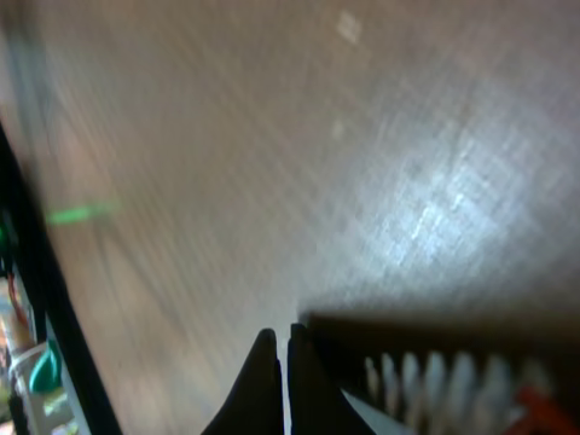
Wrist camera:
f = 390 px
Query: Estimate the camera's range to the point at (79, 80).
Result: 18.1cm
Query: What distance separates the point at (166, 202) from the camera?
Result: 13.7cm
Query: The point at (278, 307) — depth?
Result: 9.8cm
